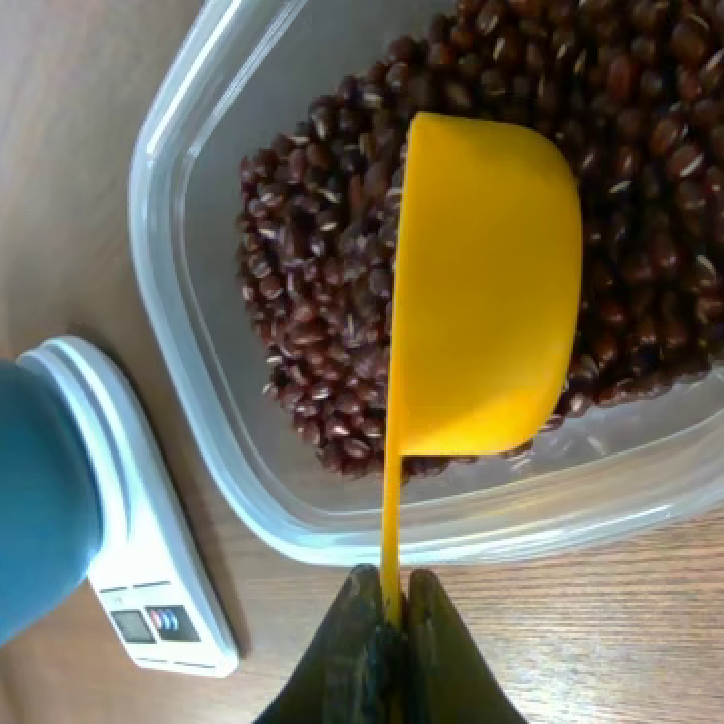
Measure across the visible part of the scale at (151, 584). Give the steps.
Actual size ≈ 21.8 cm
Edges: (53, 338), (186, 673)
Size in pixels = √((186 − 53)² + (673 − 338)²) = 360 px
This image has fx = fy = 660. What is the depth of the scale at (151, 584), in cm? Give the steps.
Distance = focal length × actual size ÷ size in pixels = 660 × 21.8 ÷ 360 = 40.0 cm
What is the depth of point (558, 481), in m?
0.107
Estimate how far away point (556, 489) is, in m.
0.105
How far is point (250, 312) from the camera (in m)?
0.185
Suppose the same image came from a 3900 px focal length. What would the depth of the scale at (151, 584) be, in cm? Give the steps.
Distance = focal length × actual size ÷ size in pixels = 3900 × 21.8 ÷ 360 = 236.2 cm
